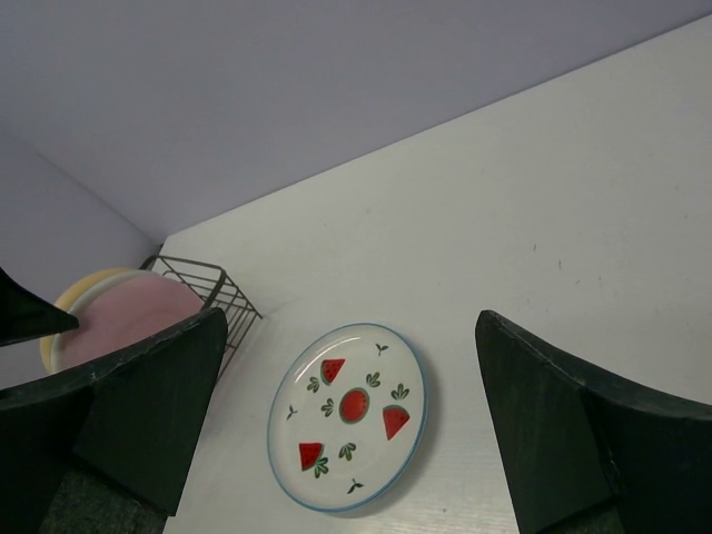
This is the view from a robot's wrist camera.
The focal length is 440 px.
Prompt: Between point <666, 352> and point <464, 79>, which is at greater depth?
Response: point <464, 79>

Prompt: Does this frame include the flat plate? (Y/N)
Response: Y

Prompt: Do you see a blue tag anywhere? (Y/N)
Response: N

Prompt: Is it the case that point <150, 115> is closer to the camera than the pink plate? (Y/N)
Response: N

